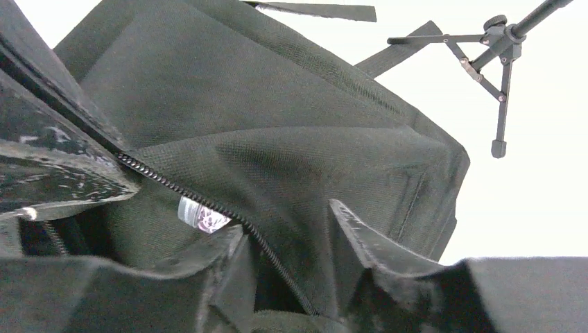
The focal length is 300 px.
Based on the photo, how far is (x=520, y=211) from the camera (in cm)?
33.7

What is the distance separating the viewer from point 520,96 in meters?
0.373

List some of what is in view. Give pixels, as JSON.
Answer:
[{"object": "black tripod", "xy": [496, 69]}]

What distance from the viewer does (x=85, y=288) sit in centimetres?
3.2

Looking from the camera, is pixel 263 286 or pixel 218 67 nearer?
pixel 263 286

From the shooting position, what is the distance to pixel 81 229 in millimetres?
137

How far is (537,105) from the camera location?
373mm

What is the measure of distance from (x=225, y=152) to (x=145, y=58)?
0.298 feet

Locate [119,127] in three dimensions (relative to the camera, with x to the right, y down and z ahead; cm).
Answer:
(-8.9, -2.1, 14.9)

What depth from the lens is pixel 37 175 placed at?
0.076 meters

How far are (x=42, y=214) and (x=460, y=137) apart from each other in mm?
375

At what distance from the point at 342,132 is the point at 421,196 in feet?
0.236

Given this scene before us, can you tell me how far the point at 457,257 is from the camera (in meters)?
0.314

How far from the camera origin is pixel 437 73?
14.33 inches

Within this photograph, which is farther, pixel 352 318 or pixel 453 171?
pixel 453 171

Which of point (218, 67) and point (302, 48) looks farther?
point (302, 48)

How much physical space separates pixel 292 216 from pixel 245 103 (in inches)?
2.83

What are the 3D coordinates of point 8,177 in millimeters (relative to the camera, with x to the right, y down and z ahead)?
(-70, 2, 72)
